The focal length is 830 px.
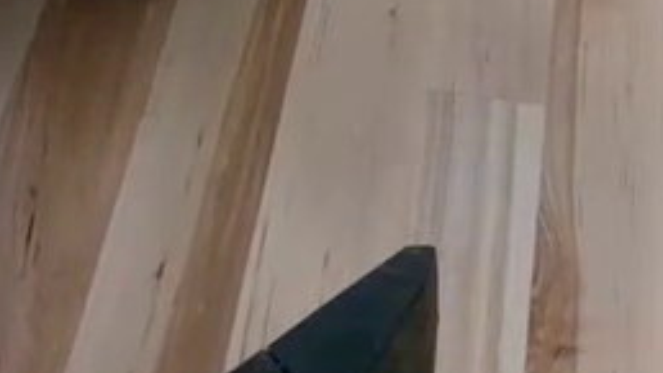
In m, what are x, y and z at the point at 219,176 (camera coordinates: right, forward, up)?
(-0.034, 0.279, 0.004)

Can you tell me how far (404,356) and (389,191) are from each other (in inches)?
7.40

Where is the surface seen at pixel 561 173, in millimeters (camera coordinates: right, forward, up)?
(76, 267, 4)

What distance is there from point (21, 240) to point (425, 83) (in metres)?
0.133

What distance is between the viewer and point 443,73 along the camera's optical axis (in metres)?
0.284

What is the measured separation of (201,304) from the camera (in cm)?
26.4

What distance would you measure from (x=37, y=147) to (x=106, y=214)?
3.3 cm

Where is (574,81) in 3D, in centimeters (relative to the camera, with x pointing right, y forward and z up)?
(8.4, 27.8, 3.6)

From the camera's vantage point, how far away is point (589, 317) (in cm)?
24.9

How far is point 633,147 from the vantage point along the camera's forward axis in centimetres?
26.7

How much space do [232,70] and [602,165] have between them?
0.421ft

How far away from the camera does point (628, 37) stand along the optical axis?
0.282 m

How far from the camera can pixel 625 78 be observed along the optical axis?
276 millimetres

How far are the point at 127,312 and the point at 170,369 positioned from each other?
22mm

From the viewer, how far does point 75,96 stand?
0.964ft

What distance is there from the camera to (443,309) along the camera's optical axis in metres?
0.255

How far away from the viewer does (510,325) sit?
0.823 feet
